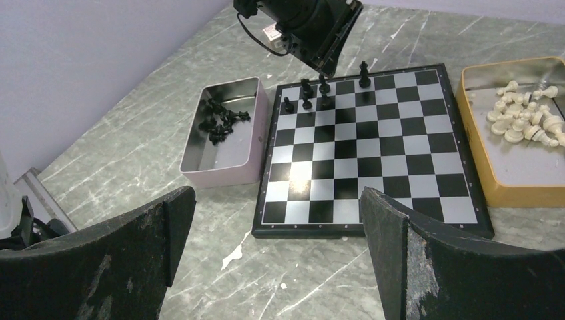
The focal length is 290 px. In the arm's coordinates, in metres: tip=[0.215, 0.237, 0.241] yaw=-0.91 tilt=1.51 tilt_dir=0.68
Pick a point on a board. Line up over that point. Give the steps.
Board: at (383, 141)
Where the gripper would land: (336, 292)
Error right in the picture ~ 0.088 m
Error up in the picture ~ 0.188 m
Picture right, in the arm's axes = (cos(yaw), sin(yaw)) = (cos(-0.91), sin(-0.91)) = (0.614, -0.790)
Picture up, in the arm's axes = (-sin(yaw), cos(yaw)) = (0.790, 0.614)
Move = error right * picture right + error up * picture up = 0.088 * (0.614, -0.790) + 0.188 * (0.790, 0.614) = (0.203, 0.046) m
Goal = tip + move = (0.215, 0.237) + (0.203, 0.046) = (0.418, 0.283) m
Length of the move = sqrt(0.203**2 + 0.046**2) = 0.208 m
Already lined up (within 0.02 m)? 0.208 >= 0.02, so no
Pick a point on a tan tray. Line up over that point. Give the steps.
Tan tray: at (520, 168)
Where the gripper would land: (336, 292)
Error right in the picture ~ 0.239 m
Error up in the picture ~ 0.127 m
Picture right, in the arm's axes = (cos(yaw), sin(yaw)) = (cos(-0.91), sin(-0.91)) = (0.614, -0.790)
Picture up, in the arm's axes = (-sin(yaw), cos(yaw)) = (0.790, 0.614)
Move = error right * picture right + error up * picture up = 0.239 * (0.614, -0.790) + 0.127 * (0.790, 0.614) = (0.247, -0.111) m
Goal = tip + move = (0.215, 0.237) + (0.247, -0.111) = (0.462, 0.126) m
Length of the move = sqrt(0.247**2 + (-0.111)**2) = 0.271 m
Already lined up (within 0.02 m)? 0.271 >= 0.02, so no
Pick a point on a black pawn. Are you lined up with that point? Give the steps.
Black pawn: at (366, 81)
Where the gripper would land: (336, 292)
Error right in the picture ~ 0.082 m
Error up in the picture ~ 0.306 m
Picture right, in the arm's axes = (cos(yaw), sin(yaw)) = (cos(-0.91), sin(-0.91)) = (0.614, -0.790)
Picture up, in the arm's axes = (-sin(yaw), cos(yaw)) = (0.790, 0.614)
Move = error right * picture right + error up * picture up = 0.082 * (0.614, -0.790) + 0.306 * (0.790, 0.614) = (0.292, 0.123) m
Goal = tip + move = (0.215, 0.237) + (0.292, 0.123) = (0.507, 0.360) m
Length of the move = sqrt(0.292**2 + 0.123**2) = 0.317 m
Lined up (within 0.02 m)? 0.317 >= 0.02, so no
